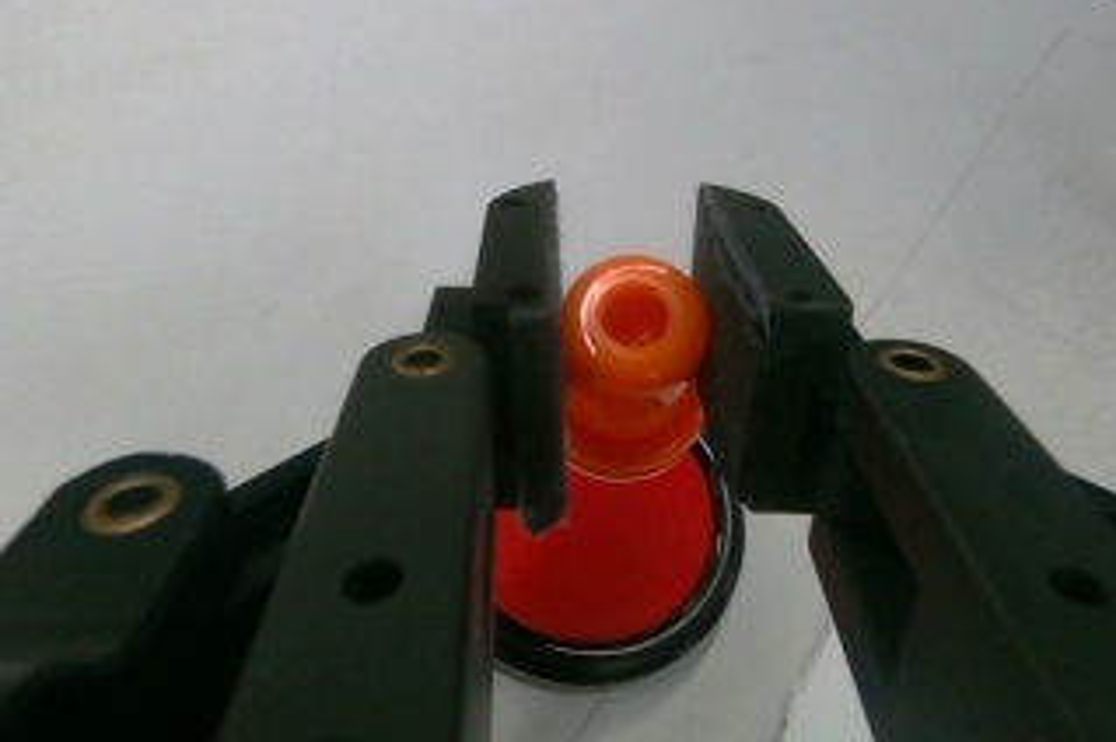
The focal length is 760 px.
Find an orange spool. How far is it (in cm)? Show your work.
Position in the image: (631, 306)
Opposite edges: (636, 257), (636, 477)
Span in the image = 477 − 257 = 220 px
Physical span ≈ 3.1 cm
Depth = focal length × physical span ÷ span in the image = 760 × 3.1 ÷ 220 = 10.7 cm
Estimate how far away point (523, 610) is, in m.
0.142
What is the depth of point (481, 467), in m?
0.064
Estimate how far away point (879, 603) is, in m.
0.071
